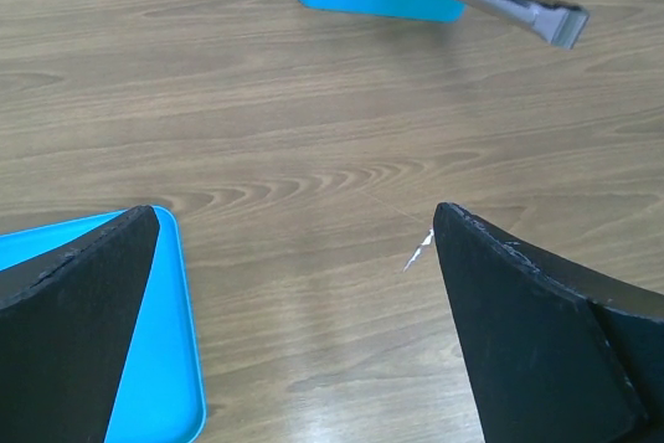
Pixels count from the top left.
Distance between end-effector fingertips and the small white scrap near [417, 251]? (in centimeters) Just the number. 30.0
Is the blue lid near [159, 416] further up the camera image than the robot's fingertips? no
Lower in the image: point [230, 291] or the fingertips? point [230, 291]
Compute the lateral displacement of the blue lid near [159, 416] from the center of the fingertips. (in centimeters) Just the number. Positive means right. -10.2
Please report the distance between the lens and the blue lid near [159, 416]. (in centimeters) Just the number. 35.8
